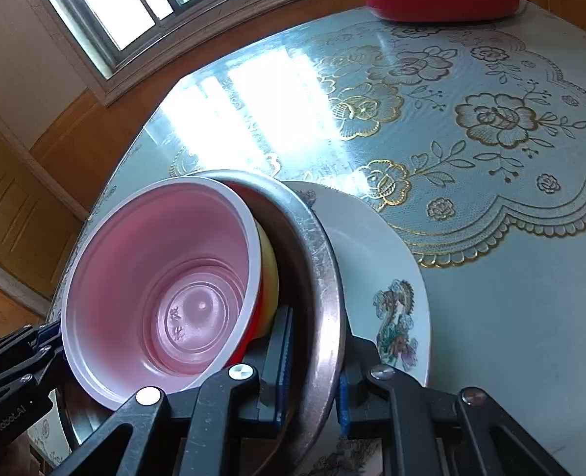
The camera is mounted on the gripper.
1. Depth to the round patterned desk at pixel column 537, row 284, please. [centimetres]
13.8 cm
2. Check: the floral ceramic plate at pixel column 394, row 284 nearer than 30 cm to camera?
yes
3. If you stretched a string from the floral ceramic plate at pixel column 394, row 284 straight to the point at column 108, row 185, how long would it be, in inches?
23.2 in
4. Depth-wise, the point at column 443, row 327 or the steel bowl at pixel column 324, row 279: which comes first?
the steel bowl at pixel column 324, row 279
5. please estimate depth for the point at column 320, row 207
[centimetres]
17.4 cm
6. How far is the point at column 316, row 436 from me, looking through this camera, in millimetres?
78 mm
